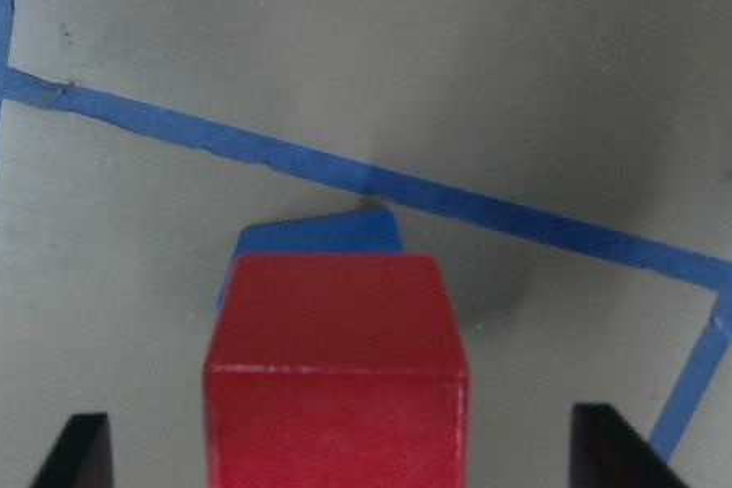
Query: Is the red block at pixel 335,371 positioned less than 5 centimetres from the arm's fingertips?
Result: yes
